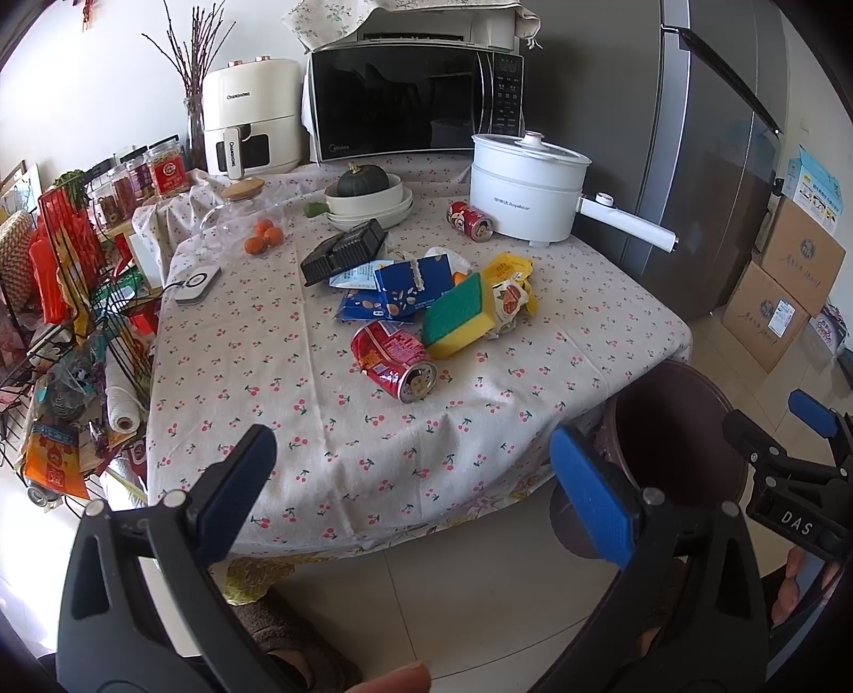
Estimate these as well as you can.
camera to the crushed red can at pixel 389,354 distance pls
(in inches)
Roughly 12.9 inches
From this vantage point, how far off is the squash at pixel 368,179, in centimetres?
Roughly 54.9 centimetres
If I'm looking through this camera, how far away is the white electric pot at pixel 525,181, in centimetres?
Roughly 48.2 centimetres
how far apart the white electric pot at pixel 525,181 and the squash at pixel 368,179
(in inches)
Roughly 11.0 inches
